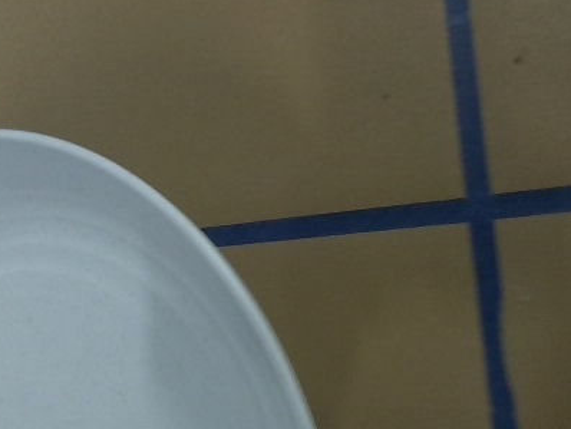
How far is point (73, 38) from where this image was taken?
35.6 cm

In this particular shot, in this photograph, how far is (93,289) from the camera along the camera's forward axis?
200 mm

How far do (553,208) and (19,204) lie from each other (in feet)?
0.636

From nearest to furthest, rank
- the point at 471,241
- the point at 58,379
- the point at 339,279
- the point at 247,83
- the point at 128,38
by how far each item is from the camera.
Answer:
the point at 58,379 < the point at 471,241 < the point at 339,279 < the point at 247,83 < the point at 128,38

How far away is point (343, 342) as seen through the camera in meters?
0.289

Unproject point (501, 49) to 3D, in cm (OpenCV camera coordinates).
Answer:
(8.7, -6.7, 26.9)

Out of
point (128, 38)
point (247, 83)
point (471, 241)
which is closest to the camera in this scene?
point (471, 241)

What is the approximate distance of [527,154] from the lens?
0.264 metres

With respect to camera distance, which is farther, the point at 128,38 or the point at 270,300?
the point at 128,38

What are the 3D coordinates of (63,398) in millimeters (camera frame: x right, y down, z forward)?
(-64, 53, 192)

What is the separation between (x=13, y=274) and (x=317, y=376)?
0.473ft

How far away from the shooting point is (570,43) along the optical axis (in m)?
0.260

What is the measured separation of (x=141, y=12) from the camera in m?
0.340

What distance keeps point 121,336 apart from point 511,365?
0.154 m

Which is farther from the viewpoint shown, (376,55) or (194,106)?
(194,106)

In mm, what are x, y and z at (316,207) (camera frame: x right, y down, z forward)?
(14, -3, 297)

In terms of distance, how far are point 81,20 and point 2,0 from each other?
60 millimetres

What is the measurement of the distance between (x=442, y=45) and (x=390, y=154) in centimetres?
5.0

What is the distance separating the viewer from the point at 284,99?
306mm

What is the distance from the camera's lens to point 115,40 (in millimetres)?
345

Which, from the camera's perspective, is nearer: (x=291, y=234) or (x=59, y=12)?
(x=291, y=234)

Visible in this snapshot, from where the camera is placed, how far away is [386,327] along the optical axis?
0.282m

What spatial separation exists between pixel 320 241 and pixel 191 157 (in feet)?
0.258
